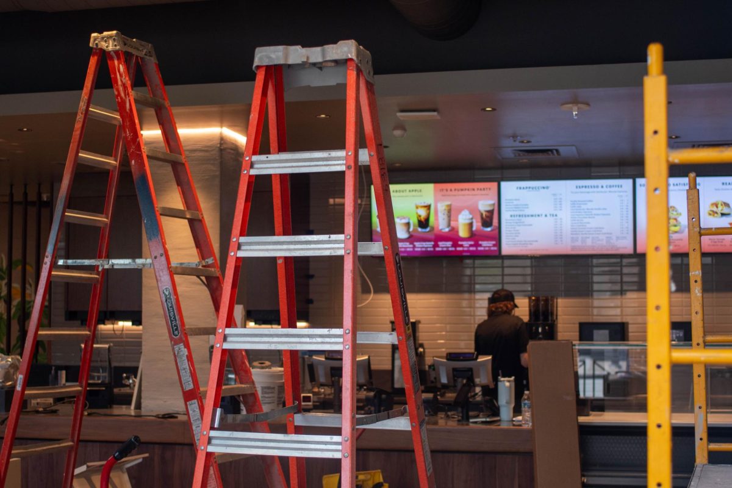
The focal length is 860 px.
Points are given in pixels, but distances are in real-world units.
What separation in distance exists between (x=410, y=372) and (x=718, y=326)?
5392mm

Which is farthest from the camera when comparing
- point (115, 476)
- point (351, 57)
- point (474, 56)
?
point (474, 56)

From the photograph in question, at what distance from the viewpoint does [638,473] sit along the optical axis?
4.05 meters

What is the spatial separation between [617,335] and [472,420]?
2527 millimetres

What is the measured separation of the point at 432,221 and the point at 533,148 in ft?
4.03

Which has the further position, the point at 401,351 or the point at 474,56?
the point at 474,56

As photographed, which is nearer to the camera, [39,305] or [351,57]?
[351,57]

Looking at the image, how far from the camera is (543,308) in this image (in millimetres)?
6977

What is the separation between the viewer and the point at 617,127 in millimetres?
5426

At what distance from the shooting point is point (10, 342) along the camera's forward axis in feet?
28.2

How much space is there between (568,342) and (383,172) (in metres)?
1.77

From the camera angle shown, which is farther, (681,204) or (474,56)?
(681,204)

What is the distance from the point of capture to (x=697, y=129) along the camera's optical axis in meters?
5.43

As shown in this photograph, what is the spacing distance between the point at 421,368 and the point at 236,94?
3.28 m

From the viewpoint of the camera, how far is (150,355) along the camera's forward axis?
16.8ft

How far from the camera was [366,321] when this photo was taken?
24.4ft

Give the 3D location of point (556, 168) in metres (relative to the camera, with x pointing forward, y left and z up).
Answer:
(7.12, -1.58, 0.63)

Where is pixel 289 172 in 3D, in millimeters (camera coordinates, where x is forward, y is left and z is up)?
(2154, 192, 180)

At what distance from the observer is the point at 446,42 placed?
450cm

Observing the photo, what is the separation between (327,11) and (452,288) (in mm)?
3325

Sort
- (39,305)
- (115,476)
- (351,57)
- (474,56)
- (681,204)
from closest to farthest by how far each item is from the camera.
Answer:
(351,57)
(39,305)
(115,476)
(474,56)
(681,204)

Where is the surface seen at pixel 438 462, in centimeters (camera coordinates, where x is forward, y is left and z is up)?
(429, -36, -109)

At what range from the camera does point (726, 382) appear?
4.26 meters
